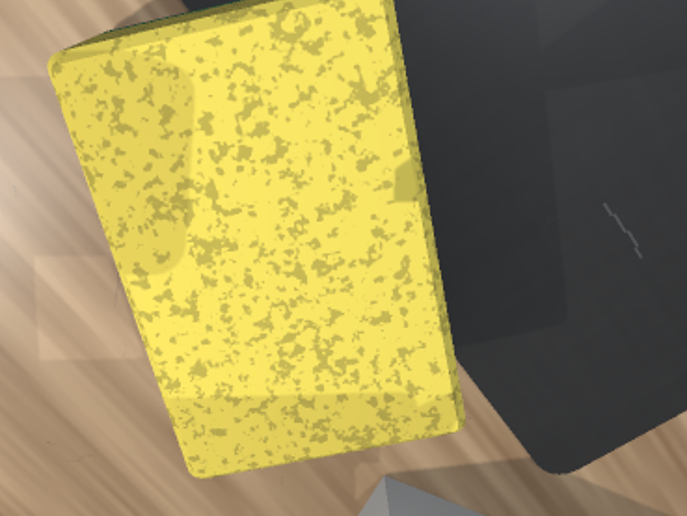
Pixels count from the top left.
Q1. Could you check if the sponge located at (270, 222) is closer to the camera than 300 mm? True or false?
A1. true

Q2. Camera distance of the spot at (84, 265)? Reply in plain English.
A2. The spot at (84, 265) appears at a camera distance of 187 mm.

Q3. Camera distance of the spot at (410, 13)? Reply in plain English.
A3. The spot at (410, 13) has a depth from the camera of 163 mm.

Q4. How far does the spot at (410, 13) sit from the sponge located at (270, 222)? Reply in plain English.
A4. Taking depth into account, the sponge located at (270, 222) and the spot at (410, 13) are 59 mm apart.

